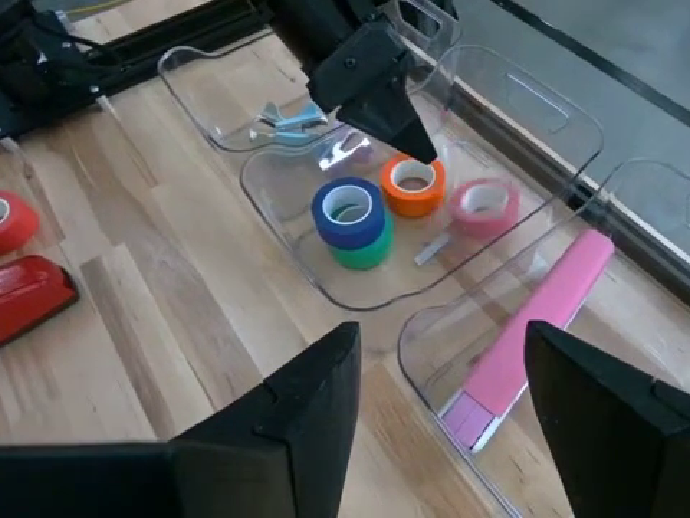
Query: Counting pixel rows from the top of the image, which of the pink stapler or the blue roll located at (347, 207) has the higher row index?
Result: the pink stapler
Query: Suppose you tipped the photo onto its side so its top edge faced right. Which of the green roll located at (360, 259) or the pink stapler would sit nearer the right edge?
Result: the green roll
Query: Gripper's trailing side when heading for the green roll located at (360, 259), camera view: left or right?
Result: right
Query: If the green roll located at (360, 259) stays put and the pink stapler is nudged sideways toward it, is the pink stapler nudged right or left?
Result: left
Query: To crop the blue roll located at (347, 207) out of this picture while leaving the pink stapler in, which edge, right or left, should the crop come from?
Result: left
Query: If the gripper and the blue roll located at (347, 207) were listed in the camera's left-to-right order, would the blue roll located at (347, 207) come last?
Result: no
